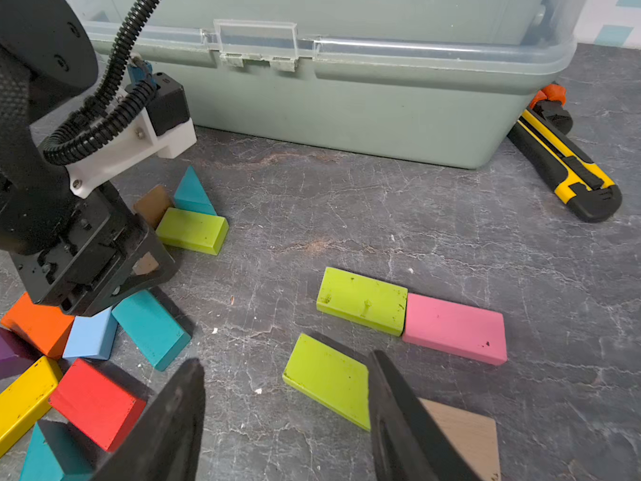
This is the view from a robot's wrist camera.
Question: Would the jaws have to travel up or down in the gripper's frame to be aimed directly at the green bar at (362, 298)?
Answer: down

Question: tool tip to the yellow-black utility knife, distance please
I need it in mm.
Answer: 310

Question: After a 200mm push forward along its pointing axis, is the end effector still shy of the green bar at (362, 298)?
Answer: nope

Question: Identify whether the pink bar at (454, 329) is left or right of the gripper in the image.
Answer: right

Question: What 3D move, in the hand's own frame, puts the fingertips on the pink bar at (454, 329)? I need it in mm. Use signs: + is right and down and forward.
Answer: [112, 75, 91]

